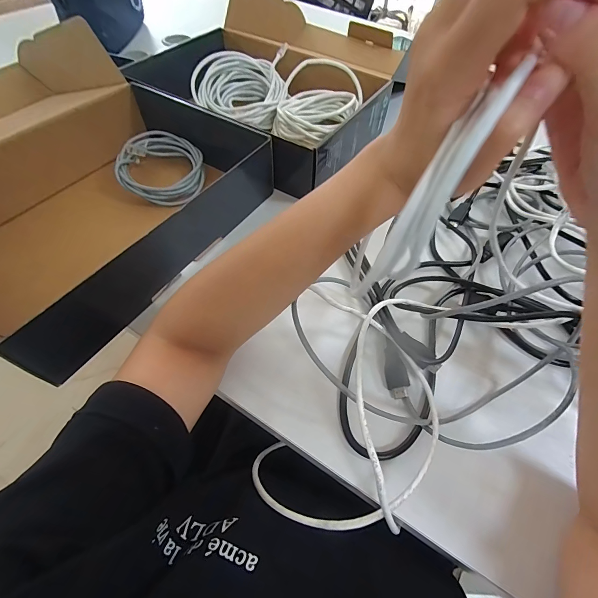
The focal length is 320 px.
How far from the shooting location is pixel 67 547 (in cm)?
15.9

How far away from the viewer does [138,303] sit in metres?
0.330

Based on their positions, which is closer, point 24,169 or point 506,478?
point 506,478

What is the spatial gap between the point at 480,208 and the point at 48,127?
0.557m

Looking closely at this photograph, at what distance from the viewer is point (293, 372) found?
299 millimetres

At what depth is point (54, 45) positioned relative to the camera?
525 mm

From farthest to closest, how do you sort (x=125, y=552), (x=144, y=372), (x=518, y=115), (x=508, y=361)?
(x=508, y=361)
(x=144, y=372)
(x=125, y=552)
(x=518, y=115)

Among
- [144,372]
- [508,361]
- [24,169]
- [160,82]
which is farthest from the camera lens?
[160,82]

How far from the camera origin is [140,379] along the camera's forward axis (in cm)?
23.1

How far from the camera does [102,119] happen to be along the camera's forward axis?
45.6 centimetres

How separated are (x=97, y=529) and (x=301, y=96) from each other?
1.958 feet

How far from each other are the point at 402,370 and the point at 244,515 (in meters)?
0.174

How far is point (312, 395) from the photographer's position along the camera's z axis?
29.3 centimetres

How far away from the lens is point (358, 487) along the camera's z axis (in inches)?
9.90

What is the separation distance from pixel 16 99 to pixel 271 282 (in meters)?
0.711

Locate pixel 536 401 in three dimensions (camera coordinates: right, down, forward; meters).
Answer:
(0.213, 0.092, 0.275)

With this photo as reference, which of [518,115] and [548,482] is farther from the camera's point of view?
[548,482]

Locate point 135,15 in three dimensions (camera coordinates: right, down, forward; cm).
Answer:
(-37.3, -65.1, 79.2)

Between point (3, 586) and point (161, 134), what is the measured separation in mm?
492

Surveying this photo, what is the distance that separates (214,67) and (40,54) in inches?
10.89

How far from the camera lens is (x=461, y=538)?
223 mm

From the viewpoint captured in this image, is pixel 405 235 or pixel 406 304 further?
pixel 406 304

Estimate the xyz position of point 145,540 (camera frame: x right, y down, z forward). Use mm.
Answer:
(-88, 141, 186)
